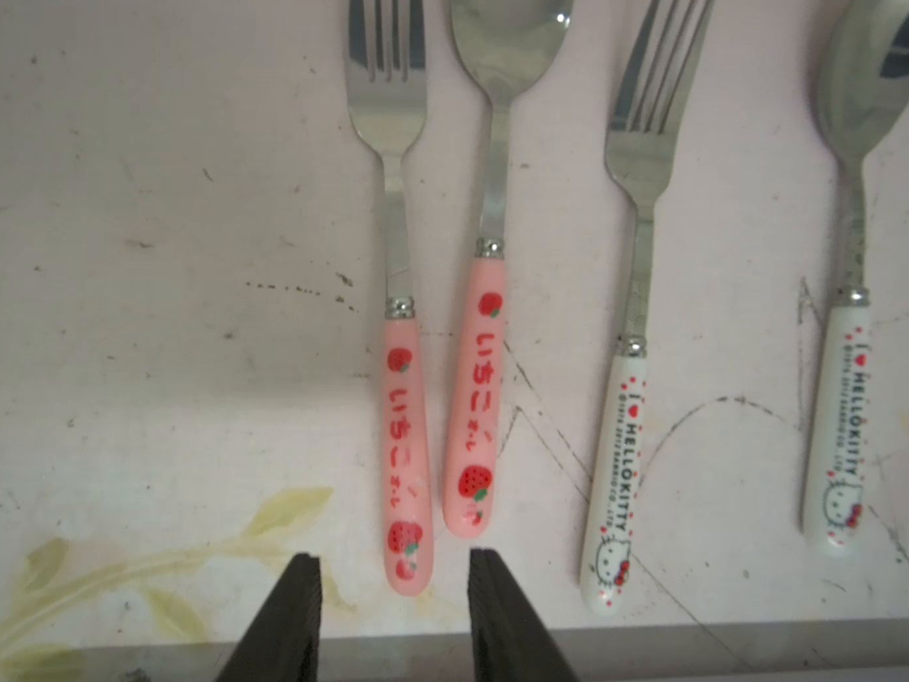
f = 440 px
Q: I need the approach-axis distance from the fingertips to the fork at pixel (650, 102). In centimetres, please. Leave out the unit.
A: 9.3
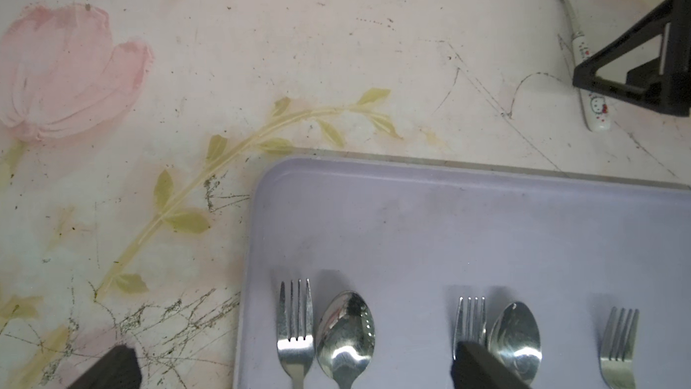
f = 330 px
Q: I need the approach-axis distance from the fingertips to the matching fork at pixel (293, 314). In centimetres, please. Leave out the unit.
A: 9.1
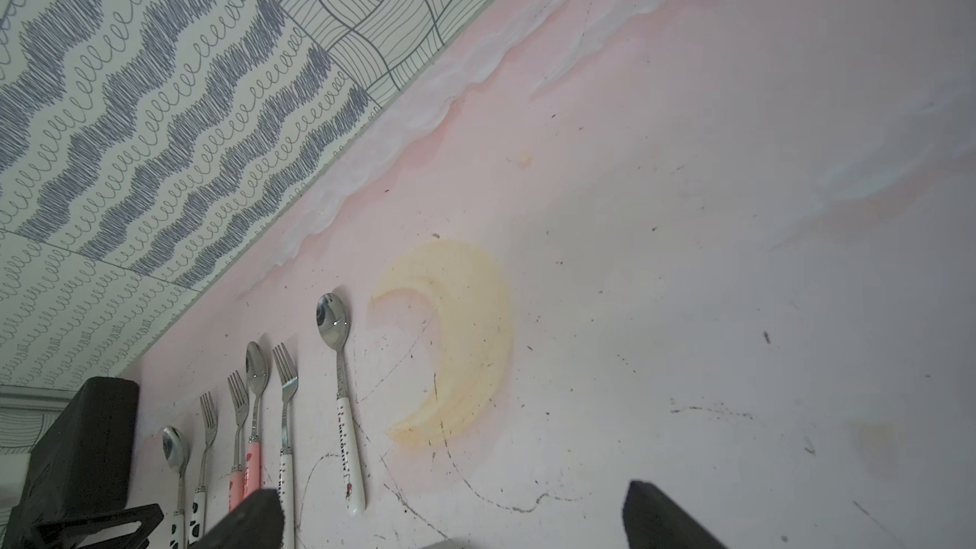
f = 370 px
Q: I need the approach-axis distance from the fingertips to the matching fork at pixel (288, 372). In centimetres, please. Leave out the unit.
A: 24.1
